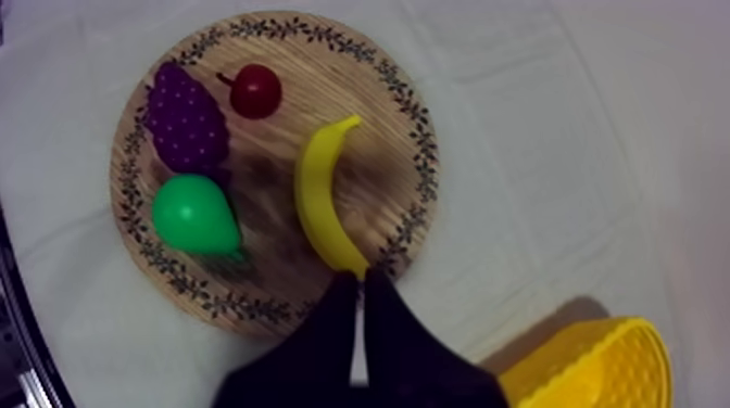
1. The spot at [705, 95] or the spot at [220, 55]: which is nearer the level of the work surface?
The spot at [220, 55]
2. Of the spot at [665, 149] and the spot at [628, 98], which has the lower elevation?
The spot at [628, 98]
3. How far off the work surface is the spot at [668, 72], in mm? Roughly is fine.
About 100 mm
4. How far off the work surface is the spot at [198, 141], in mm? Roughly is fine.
About 43 mm
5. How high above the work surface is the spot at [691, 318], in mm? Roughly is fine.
About 25 mm
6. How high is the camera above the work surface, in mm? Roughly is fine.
About 375 mm
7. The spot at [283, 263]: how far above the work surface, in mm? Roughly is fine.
About 0 mm
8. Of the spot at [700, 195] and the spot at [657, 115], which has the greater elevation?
The spot at [700, 195]
